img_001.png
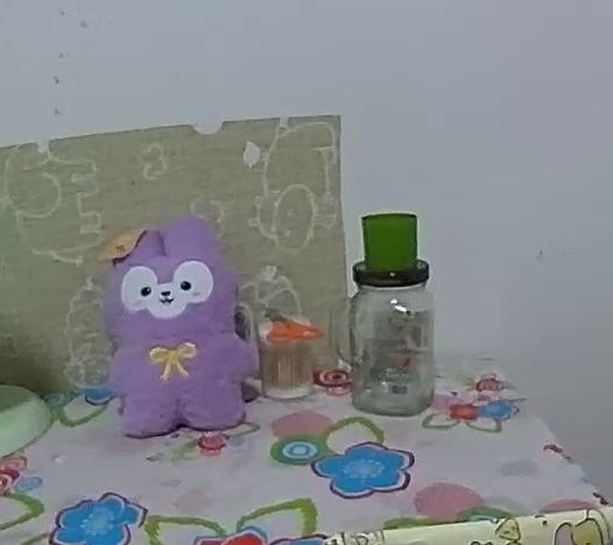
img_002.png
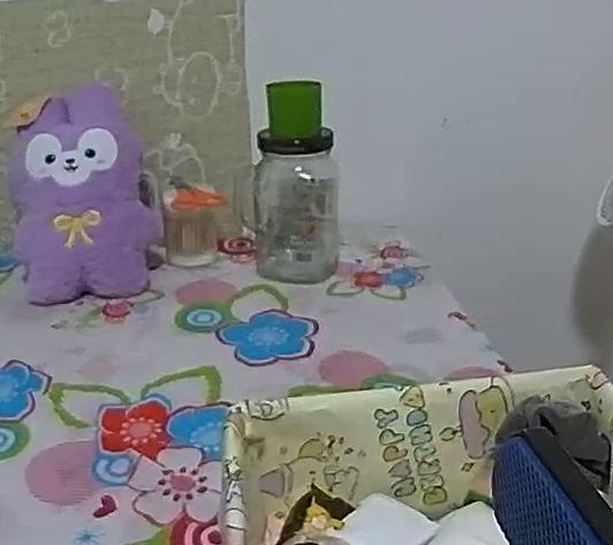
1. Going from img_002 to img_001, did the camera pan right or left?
Left.
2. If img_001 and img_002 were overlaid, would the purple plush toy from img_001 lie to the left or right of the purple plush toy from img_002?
Right.
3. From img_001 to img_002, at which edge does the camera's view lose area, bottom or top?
Top.
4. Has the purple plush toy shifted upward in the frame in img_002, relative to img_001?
Yes.
